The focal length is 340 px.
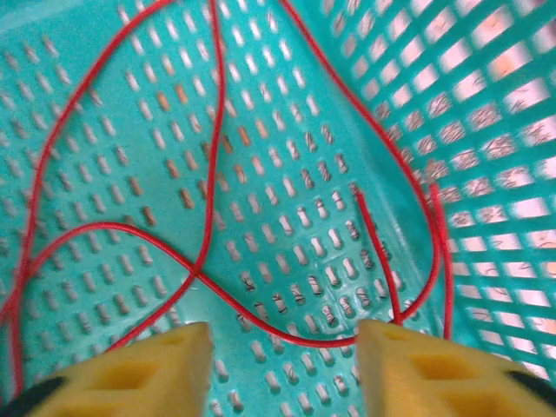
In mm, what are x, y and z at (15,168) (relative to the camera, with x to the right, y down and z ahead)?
(-119, -18, 150)

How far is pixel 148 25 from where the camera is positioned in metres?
0.157

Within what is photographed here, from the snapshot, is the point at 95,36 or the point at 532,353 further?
the point at 95,36

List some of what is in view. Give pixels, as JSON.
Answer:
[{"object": "red cable", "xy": [212, 173]}]

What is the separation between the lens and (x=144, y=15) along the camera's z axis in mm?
157

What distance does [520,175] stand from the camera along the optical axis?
0.102m

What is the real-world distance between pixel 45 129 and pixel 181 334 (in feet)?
0.417

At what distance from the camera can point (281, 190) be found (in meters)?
0.157

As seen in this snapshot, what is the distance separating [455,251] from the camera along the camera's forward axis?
0.462 ft

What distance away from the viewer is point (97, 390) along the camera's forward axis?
0.201 ft

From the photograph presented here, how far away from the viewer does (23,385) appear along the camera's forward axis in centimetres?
14.4

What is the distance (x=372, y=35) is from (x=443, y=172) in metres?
0.060

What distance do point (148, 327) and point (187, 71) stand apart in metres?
0.118

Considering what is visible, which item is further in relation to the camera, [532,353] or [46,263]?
[46,263]

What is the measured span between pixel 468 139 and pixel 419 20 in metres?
0.043

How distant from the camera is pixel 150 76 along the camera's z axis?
0.512ft

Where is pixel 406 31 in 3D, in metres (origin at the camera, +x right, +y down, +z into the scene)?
(0.044, -0.062, 0.118)
